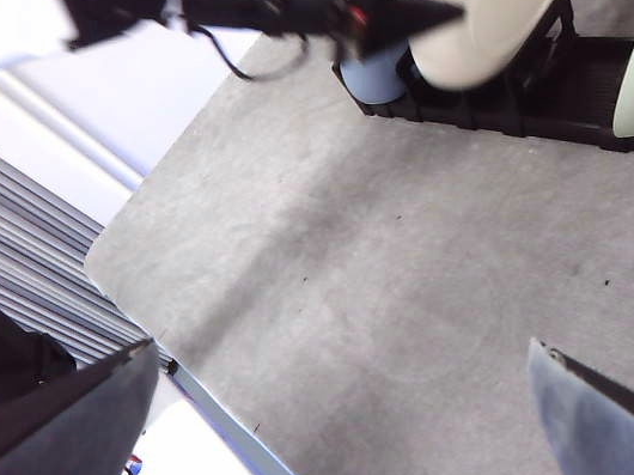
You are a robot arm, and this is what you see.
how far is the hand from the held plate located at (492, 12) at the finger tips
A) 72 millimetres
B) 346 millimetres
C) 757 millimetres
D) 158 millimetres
B
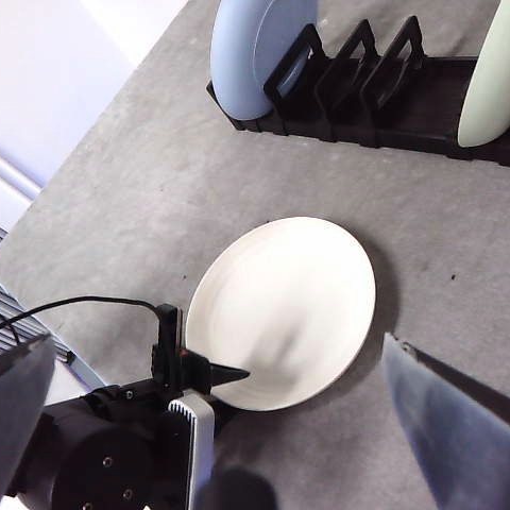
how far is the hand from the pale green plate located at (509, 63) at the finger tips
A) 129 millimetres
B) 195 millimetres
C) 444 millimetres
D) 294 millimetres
D
